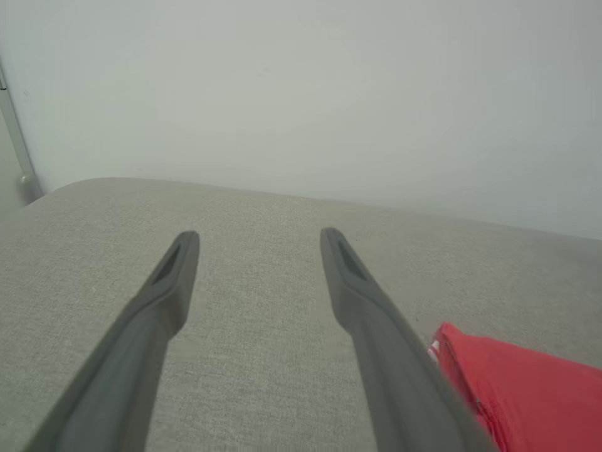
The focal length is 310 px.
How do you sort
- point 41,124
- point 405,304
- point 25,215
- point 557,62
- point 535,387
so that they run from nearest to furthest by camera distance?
point 535,387, point 405,304, point 25,215, point 557,62, point 41,124

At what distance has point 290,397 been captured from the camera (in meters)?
0.211

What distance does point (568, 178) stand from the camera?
64.0 centimetres

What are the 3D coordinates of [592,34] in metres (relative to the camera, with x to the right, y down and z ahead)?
(0.484, -0.318, 0.508)

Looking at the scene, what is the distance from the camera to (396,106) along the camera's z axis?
580 mm

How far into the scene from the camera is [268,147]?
635 millimetres

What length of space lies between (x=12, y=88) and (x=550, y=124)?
3.590 feet

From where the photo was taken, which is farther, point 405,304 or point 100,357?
point 405,304

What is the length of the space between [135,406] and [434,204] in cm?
71.0

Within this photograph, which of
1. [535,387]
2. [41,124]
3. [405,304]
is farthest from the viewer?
[41,124]

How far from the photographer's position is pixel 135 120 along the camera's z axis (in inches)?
24.23

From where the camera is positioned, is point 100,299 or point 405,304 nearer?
point 100,299

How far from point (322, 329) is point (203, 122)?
51.2 centimetres

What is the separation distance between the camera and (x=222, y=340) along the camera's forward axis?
0.781 feet

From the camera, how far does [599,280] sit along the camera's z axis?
0.381 metres

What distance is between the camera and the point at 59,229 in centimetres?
33.6

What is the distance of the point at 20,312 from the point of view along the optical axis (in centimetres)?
23.3

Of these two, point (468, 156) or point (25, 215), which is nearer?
point (25, 215)

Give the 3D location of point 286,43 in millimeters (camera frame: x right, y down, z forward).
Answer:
(-25, -323, 530)

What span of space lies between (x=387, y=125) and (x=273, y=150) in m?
0.228

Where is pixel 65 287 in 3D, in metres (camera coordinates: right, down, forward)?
(-0.215, 0.057, 0.261)

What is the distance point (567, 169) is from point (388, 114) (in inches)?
14.86

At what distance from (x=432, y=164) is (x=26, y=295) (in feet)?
2.181
